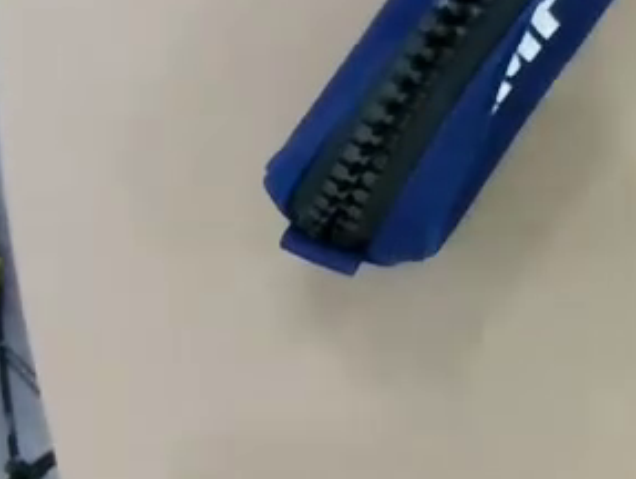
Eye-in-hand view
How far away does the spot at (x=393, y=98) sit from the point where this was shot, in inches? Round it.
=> 10
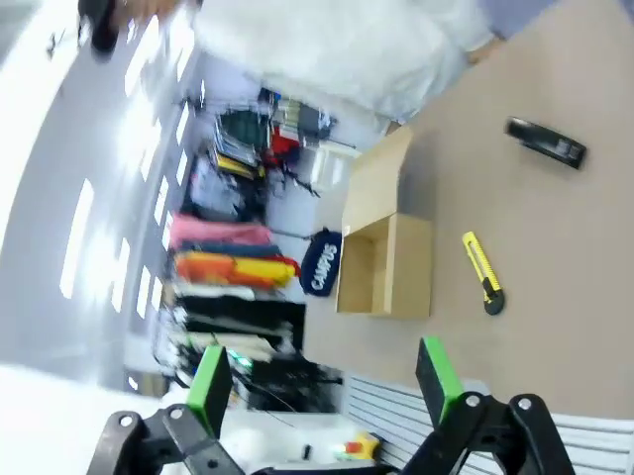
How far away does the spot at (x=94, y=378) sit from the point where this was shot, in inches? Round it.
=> 145
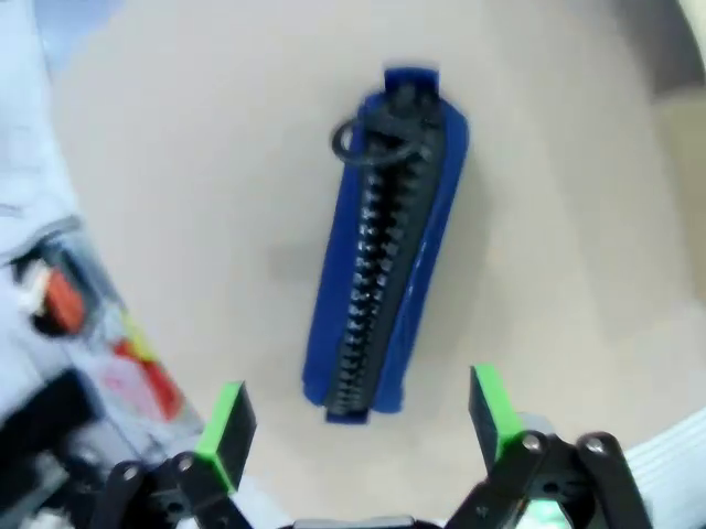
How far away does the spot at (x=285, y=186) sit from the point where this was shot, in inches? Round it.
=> 11
